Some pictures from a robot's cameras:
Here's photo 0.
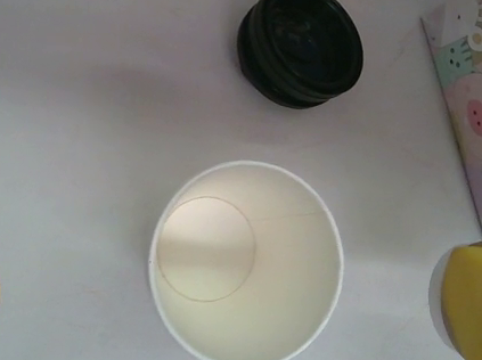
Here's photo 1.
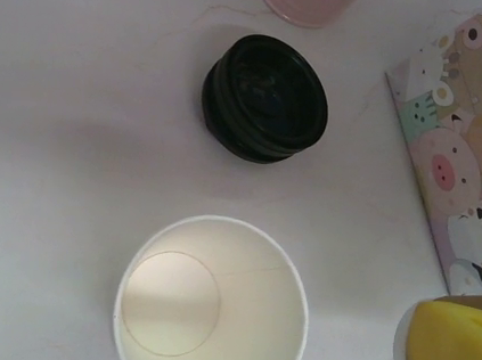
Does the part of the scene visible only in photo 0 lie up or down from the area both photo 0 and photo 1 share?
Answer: Down.
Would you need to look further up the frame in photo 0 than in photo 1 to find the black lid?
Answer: Yes.
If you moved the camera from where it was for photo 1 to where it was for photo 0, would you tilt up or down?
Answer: Down.
